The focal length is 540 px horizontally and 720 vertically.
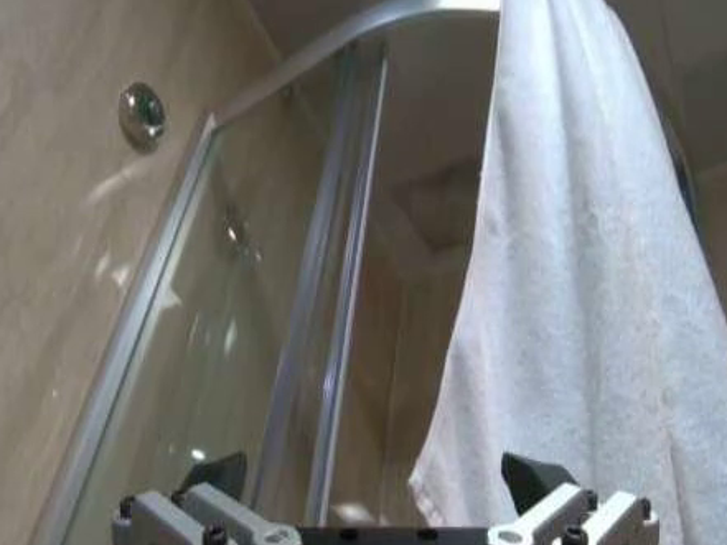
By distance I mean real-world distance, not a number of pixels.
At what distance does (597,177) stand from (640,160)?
0.065m

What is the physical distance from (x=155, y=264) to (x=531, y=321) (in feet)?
2.292

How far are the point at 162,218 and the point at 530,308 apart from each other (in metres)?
0.745

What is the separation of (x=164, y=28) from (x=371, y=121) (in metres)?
0.546

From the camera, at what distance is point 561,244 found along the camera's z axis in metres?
0.603

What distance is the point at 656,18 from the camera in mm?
1288

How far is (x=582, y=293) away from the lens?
1.805 ft

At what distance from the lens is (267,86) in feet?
3.653

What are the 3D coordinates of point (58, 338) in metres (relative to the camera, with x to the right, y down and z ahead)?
(-0.487, 0.079, 0.836)

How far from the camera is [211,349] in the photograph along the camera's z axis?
1040mm

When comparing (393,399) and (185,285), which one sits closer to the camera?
(185,285)

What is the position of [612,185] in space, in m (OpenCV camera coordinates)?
(0.271, -0.071, 0.593)

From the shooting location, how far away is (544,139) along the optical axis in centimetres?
69.9

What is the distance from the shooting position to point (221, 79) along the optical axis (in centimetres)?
127.8

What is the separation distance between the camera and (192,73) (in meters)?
1.195

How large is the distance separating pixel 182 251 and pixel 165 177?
13.5 cm

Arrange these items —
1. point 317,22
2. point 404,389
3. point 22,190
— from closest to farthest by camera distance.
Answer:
point 22,190 → point 317,22 → point 404,389

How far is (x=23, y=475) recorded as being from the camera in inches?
29.63

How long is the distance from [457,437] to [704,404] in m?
0.204

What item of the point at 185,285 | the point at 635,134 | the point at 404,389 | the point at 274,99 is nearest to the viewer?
the point at 635,134

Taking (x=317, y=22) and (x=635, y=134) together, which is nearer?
(x=635, y=134)

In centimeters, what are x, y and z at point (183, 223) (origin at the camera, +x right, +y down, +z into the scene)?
(-35.6, -7.3, 105.2)

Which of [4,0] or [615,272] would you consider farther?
[4,0]
